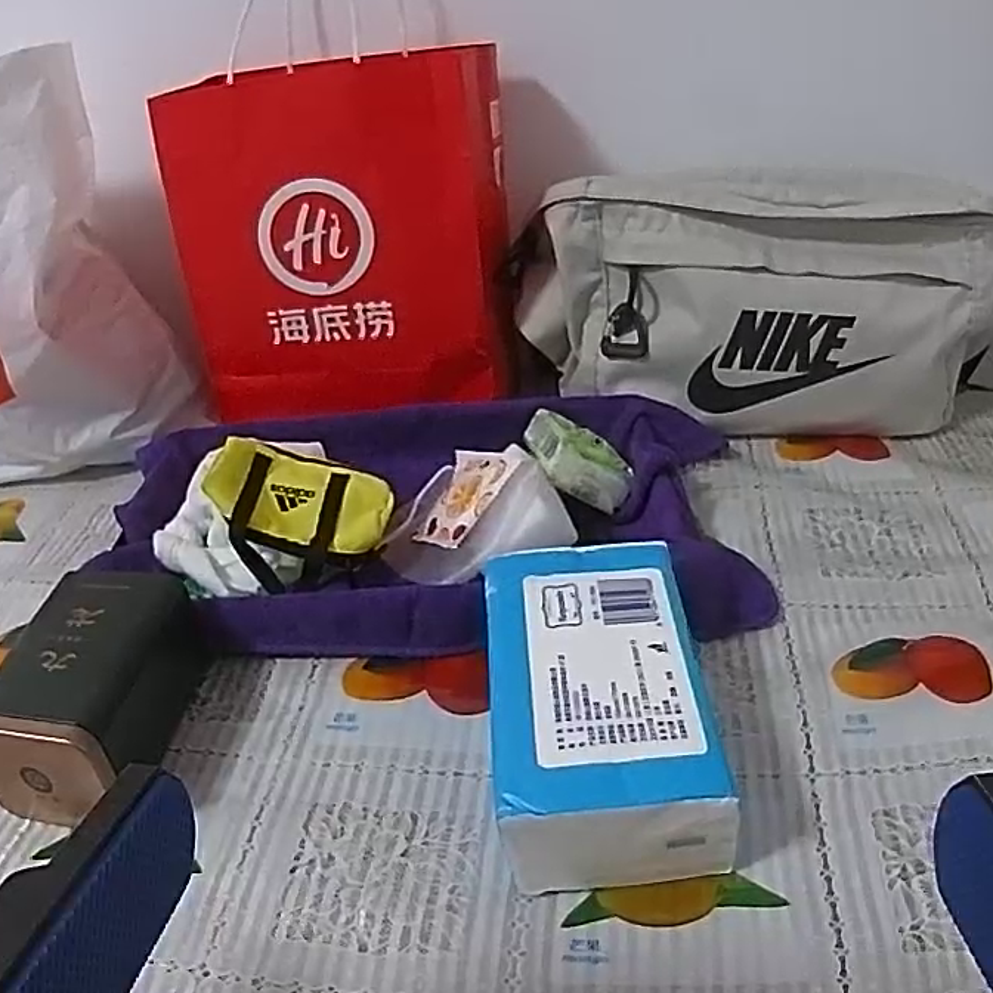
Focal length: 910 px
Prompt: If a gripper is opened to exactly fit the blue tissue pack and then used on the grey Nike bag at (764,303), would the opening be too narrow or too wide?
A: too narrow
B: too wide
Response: A

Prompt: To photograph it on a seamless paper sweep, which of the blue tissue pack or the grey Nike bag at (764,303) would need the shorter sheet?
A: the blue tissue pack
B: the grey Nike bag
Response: A

